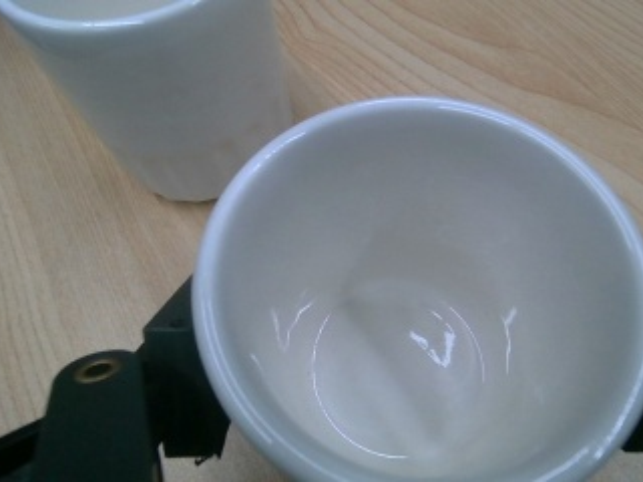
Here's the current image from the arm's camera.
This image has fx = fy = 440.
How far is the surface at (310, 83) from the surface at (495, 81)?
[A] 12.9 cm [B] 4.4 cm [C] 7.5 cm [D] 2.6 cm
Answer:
C
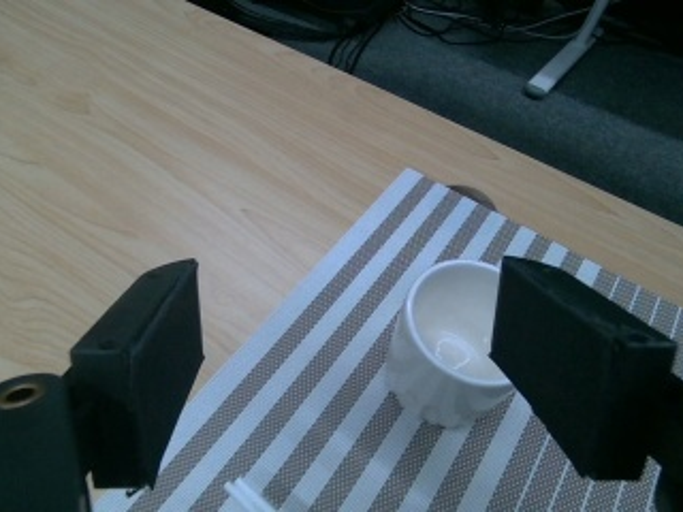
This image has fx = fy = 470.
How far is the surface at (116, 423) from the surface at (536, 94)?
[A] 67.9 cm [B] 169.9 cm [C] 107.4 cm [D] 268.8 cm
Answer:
B
